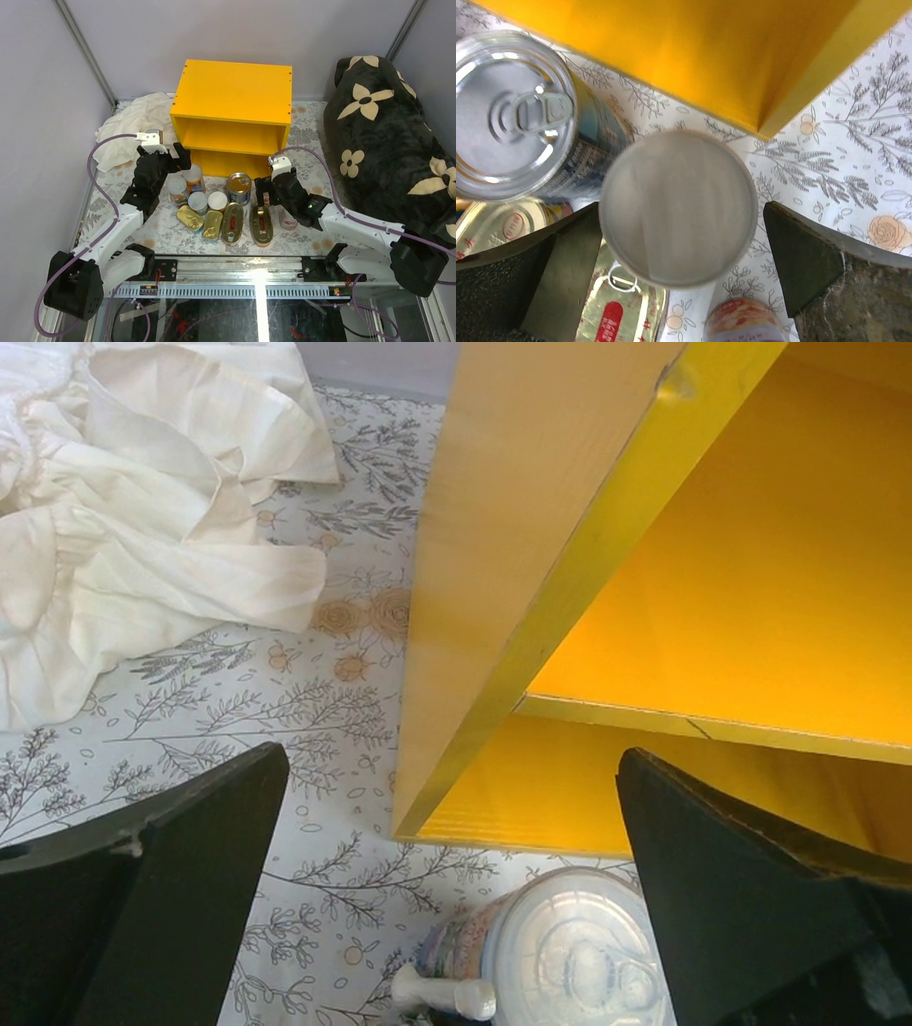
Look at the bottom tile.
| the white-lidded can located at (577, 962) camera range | 16.9 cm. |
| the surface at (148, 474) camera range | 31.6 cm. |
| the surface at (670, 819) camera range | 11.4 cm. |
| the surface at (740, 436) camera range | 24.3 cm. |
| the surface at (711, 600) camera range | 19.0 cm. |
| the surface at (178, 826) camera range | 9.7 cm. |
